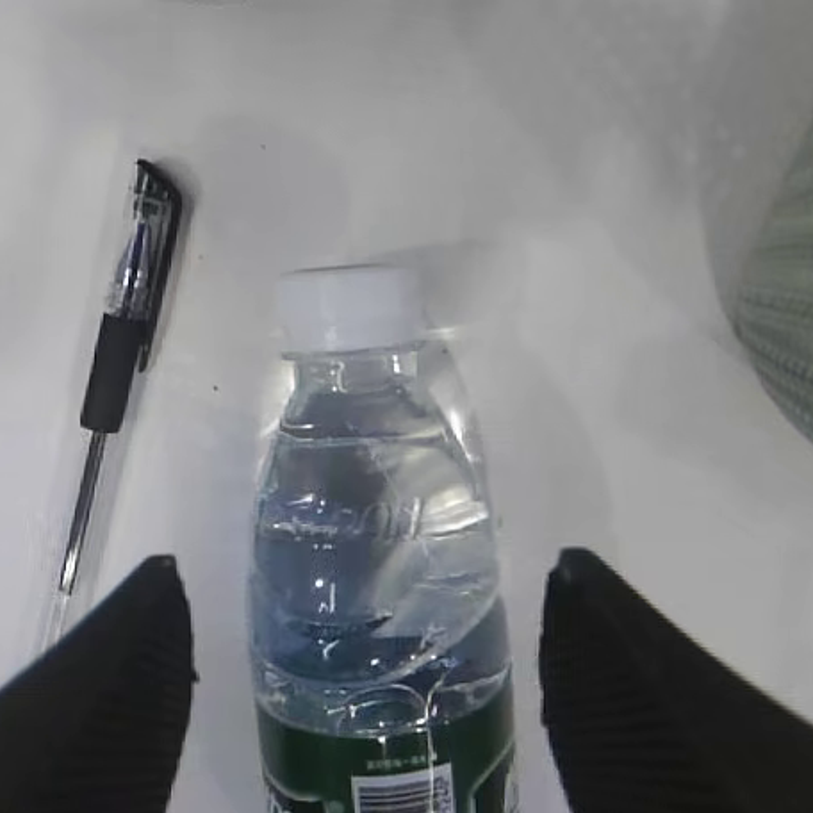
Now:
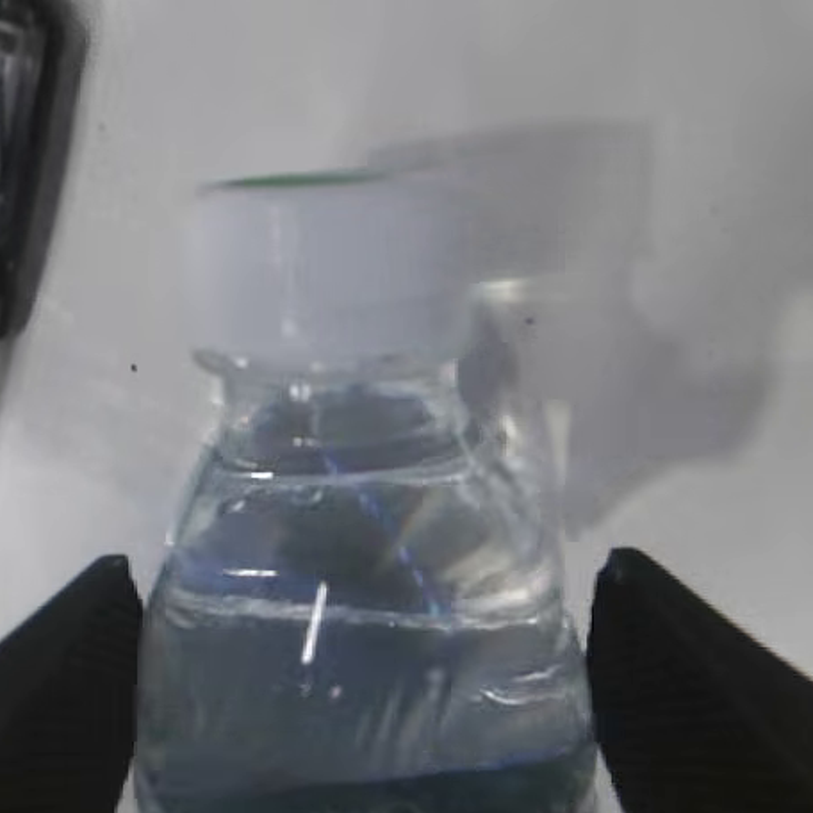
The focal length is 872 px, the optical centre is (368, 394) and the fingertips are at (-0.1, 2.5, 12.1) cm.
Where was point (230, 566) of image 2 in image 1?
[297, 496]
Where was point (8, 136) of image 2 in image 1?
[152, 259]
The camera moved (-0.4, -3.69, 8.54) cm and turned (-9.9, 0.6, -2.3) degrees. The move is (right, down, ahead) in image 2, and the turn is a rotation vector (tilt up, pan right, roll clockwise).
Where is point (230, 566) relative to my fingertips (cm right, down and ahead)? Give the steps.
In image 1: (297, 496)
Lens distortion: small
With the camera's turn undone = (297, 496) rotated by (9.9, -0.6, 2.3) degrees = (287, 342)
Disparity in y = 342 − 566 = -224 px
Pixels from centre = 342 − 394 = -52 px
Depth = (focal length × move down − pixels from centre × move ahead) ÷ disparity = (872 × (-3.69) − (-52) × 8.54) ÷ (-224) = (-3217.68 − (-444.08)) ÷ (-224) = -2773.6 ÷ (-224) = 12.4 cm
Right of the camera = (x − centre x) × depth ÷ focal length = (230 − 368) × 12.4 ÷ 872 = -2.0 cm
Down from the camera = (y − centre y) × depth ÷ focal length = (566 − 394) × 12.4 ÷ 872 = 2.4 cm
From the fingertips = (right, down, depth) − fingertips = (-2.0, 2.4, 12.4) − (-0.1, 2.5, 12.1) = (-1.9, -0.1, 0.3) cm
Between the fingers? yes
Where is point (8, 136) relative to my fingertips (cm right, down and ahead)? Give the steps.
In image 1: (152, 259)
Lens distortion: small
With the camera's turn undone = (152, 259) rotated by (9.9, -0.6, 2.3) degrees = (141, 89)
Disparity in x = 141 − 8 = 133 px
Pixels from centre = 141 − 368 = -227 px
Depth = (focal length × move right − pixels from centre × move ahead) ÷ disparity = (872 × (-0.4) − (-227) × 8.54) ÷ 133 = (-348.8 − (-1938.58)) ÷ 133 = 1589.78 ÷ 133 = 12.0 cm
Right of the camera = (x − centre x) × depth ÷ focal length = (8 − 368) × 12.0 ÷ 872 = -5.0 cm
Down from the camera = (y − centre y) × depth ÷ focal length = (136 − 394) × 12.0 ÷ 872 = -3.6 cm
From the fingertips = (right, down, depth) − fingertips = (-5.0, -3.6, 12.0) − (-0.1, 2.5, 12.1) = (-4.9, -6.1, -0.1) cm
Between the fingers? no
